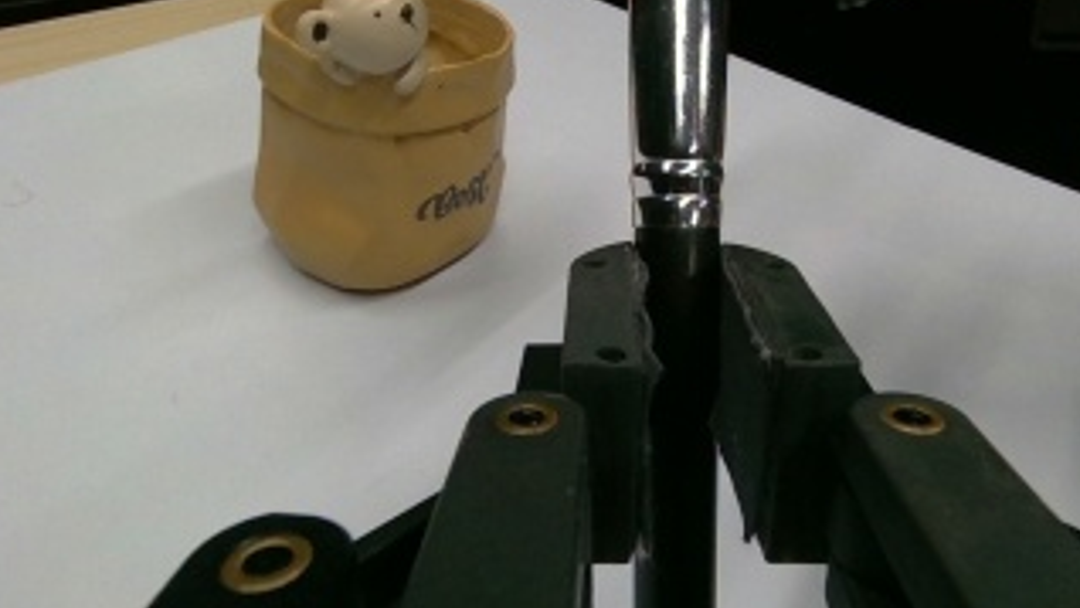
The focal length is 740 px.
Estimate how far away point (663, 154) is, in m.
0.09
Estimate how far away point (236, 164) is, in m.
0.28
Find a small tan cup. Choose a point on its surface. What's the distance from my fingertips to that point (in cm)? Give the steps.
Where the fingertips would meet: pixel (691, 358), depth: about 11.4 cm
Small tan cup: pixel (382, 164), depth: about 21.7 cm
Forward = object depth - fingertip depth = 21.7 - 11.4 = 10.3 cm
Right of the fingertips: about -8.2 cm
Down from the fingertips: about -5.0 cm
Distance = sqrt(forward^2 + right^2 + down^2) = sqrt(10.3^2 + (-8.2)^2 + (-5.0)^2) = 14.1 cm
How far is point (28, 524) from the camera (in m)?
0.17
